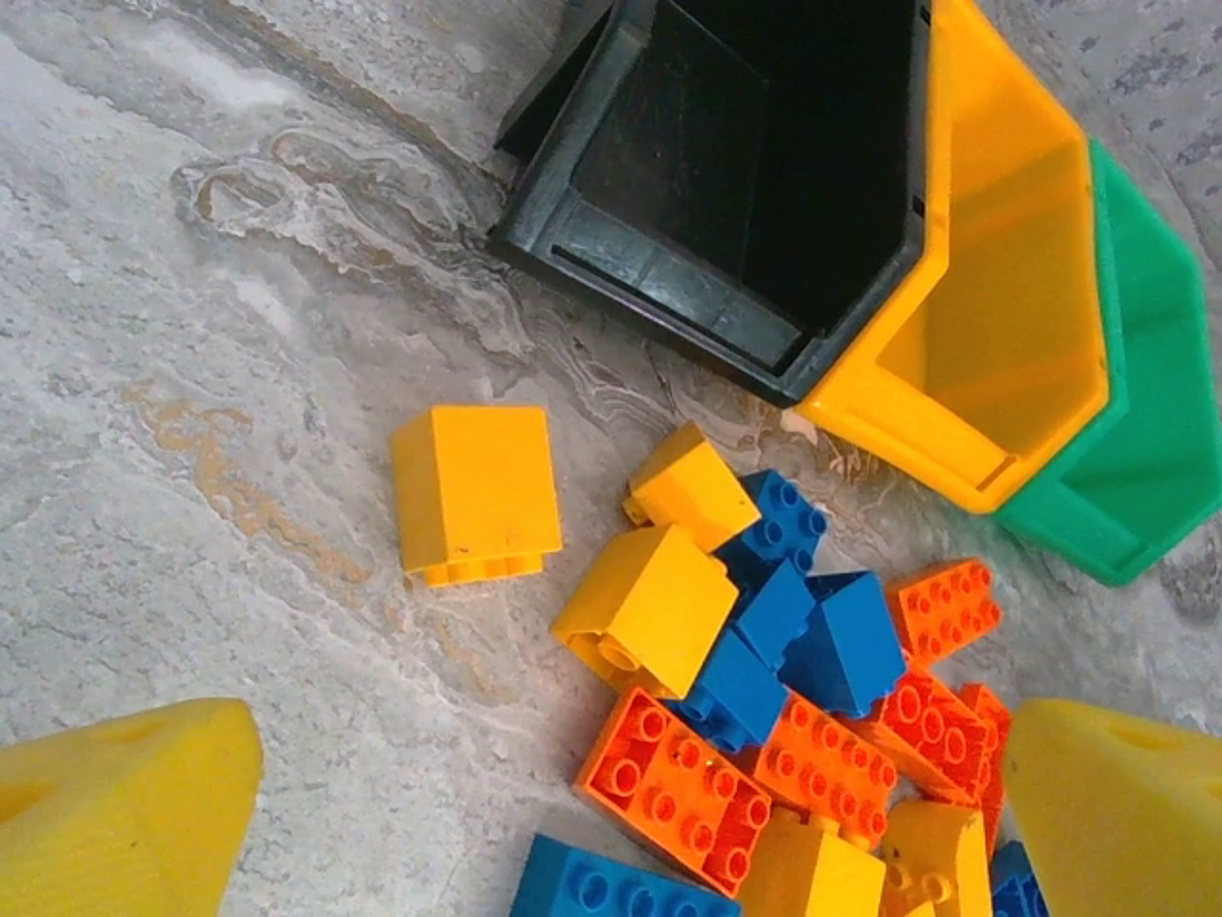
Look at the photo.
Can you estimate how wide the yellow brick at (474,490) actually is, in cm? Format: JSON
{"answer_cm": 4}
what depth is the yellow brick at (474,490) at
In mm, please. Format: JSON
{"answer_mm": 186}
